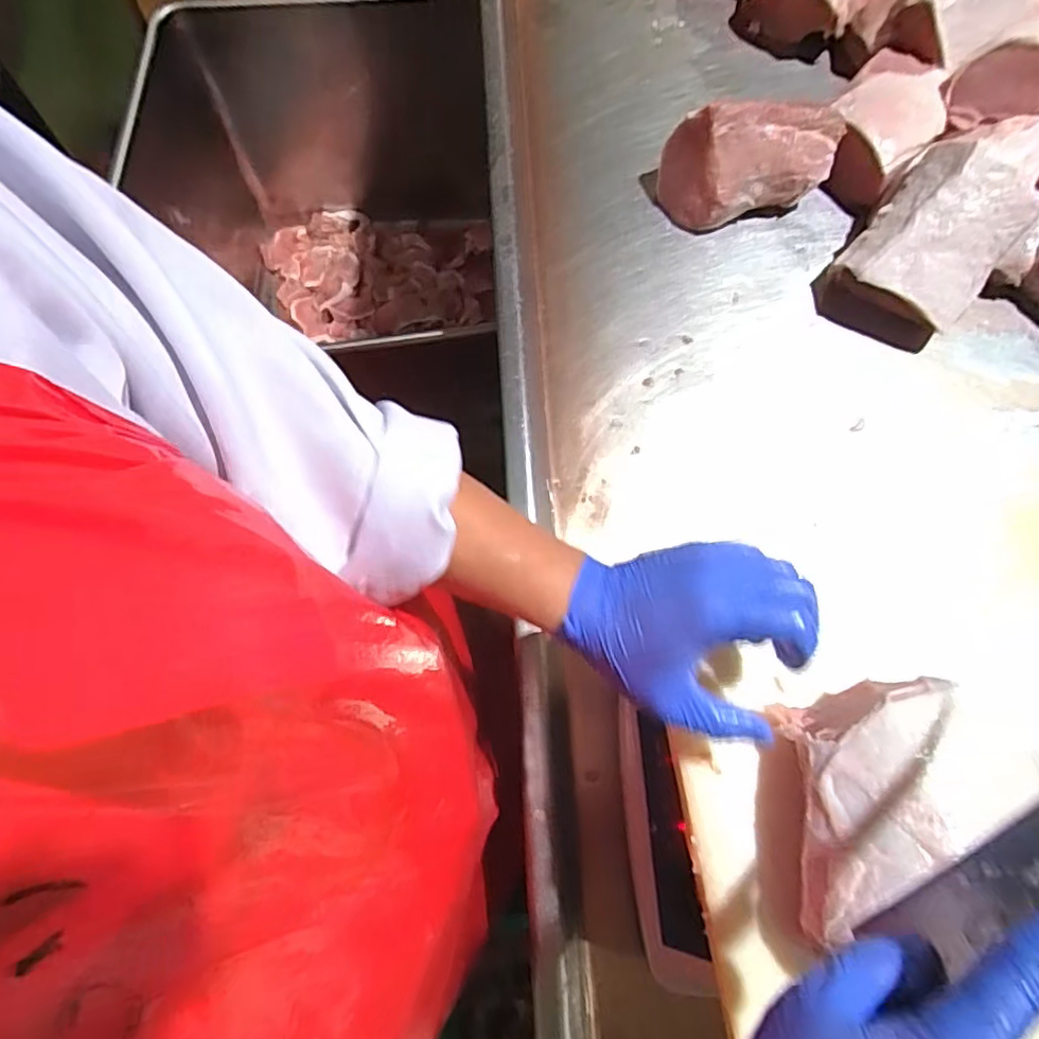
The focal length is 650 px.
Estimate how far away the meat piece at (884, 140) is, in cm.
71.5
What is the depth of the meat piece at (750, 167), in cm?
68.7
